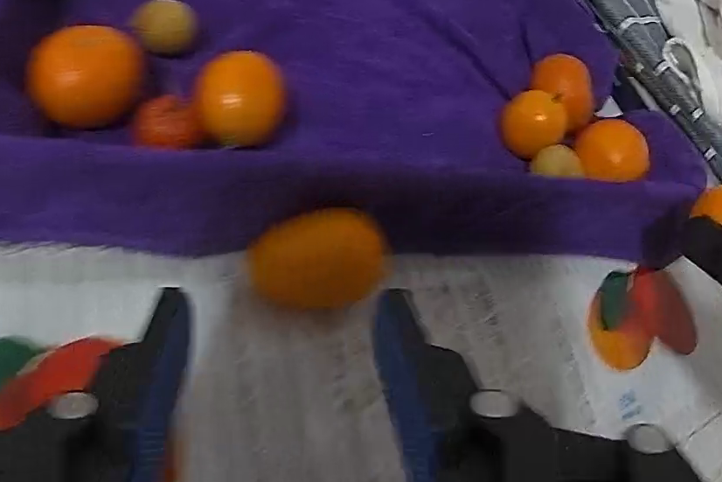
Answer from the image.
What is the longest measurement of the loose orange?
It's 4.3 centimetres long.

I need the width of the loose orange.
It measures about 3.0 centimetres.

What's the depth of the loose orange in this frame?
It's 15.3 centimetres away.

